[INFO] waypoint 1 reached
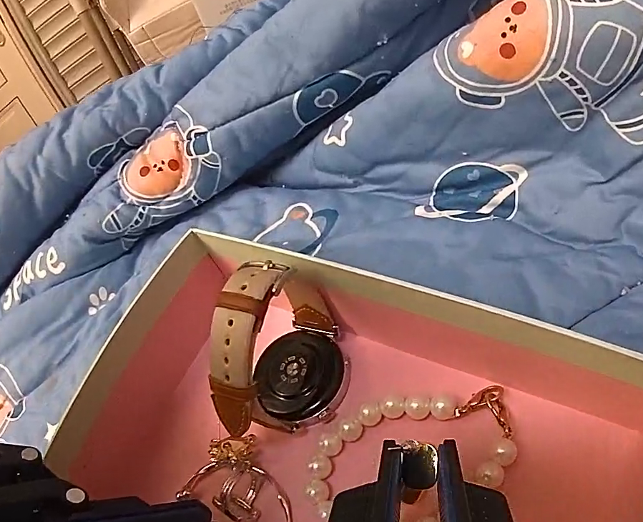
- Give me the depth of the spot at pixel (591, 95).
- The photo places the spot at pixel (591, 95) at a depth of 148 mm.
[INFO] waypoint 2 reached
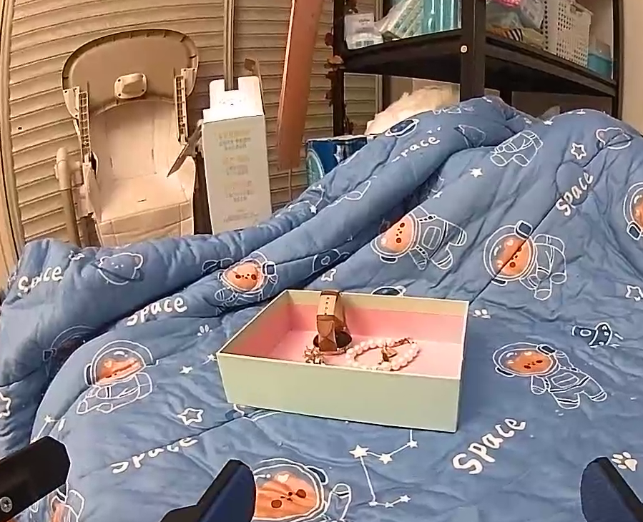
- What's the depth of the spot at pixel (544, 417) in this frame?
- The camera is separated from the spot at pixel (544, 417) by 299 mm.
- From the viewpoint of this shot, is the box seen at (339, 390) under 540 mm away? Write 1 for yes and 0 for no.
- 1
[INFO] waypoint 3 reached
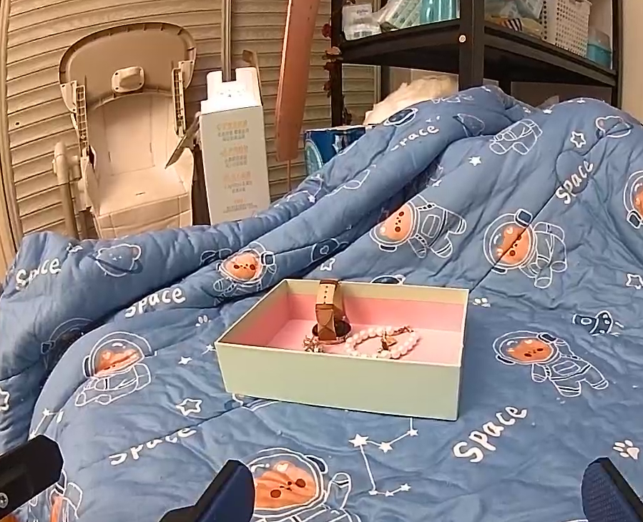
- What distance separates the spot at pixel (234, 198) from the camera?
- The spot at pixel (234, 198) lies at roughly 799 mm from the camera.
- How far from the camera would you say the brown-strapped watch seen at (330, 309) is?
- Measured from the camera, the brown-strapped watch seen at (330, 309) is 417 mm away.
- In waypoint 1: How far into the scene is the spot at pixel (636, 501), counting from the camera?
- The depth at the spot at pixel (636, 501) is 95 mm.
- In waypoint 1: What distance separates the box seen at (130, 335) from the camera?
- The distance between the camera and the box seen at (130, 335) comes out to 172 mm.
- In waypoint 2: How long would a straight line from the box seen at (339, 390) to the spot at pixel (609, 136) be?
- The actual distance between the box seen at (339, 390) and the spot at pixel (609, 136) is close to 480 mm.
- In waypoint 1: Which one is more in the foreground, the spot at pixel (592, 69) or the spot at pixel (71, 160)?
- Between the spot at pixel (592, 69) and the spot at pixel (71, 160), the one that comes first in depth is the spot at pixel (592, 69).
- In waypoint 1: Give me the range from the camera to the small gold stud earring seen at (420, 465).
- The z-distance from the camera to the small gold stud earring seen at (420, 465) is 109 mm.
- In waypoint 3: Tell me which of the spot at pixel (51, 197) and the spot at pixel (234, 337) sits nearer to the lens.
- In the depth comparison of the spot at pixel (51, 197) and the spot at pixel (234, 337), the closer one is the spot at pixel (234, 337).
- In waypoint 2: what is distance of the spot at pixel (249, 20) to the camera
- Seen from the camera, the spot at pixel (249, 20) lies at a depth of 1599 mm.
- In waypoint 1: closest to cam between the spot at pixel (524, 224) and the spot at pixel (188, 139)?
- Measured from the camera, the closer of the spot at pixel (524, 224) and the spot at pixel (188, 139) is the spot at pixel (524, 224).
